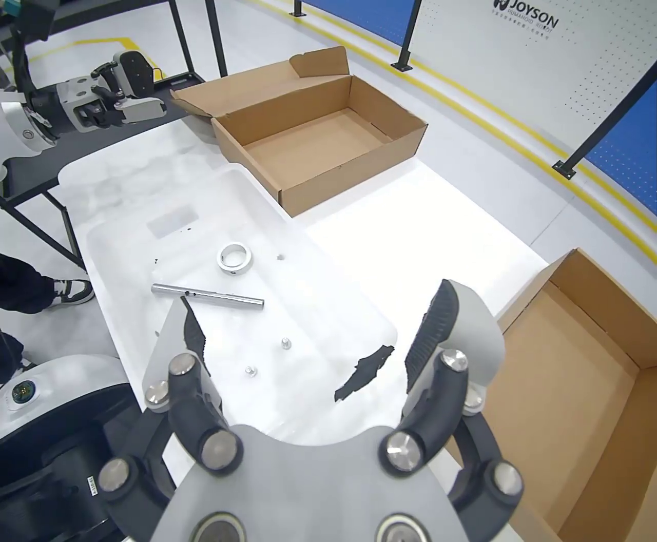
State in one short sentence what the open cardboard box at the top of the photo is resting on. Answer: It is resting on the white tabletop.
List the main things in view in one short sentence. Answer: In view are a gripper, two open cardboard boxes, a white tray, a metal rod, a white ring, a few small metal parts, a jagged black piece and part of another robot arm.
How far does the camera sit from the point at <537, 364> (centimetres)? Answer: 30.5
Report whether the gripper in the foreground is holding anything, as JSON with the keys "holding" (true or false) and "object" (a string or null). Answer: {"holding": false, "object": null}
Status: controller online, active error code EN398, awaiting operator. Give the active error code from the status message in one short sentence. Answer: The active error code is EN398.
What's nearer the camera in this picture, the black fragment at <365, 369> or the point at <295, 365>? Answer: black fragment at <365, 369>
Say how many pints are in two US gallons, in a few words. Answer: 16 US pints
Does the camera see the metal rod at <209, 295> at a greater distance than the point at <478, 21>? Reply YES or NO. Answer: NO
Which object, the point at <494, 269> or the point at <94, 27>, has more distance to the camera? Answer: point at <94, 27>
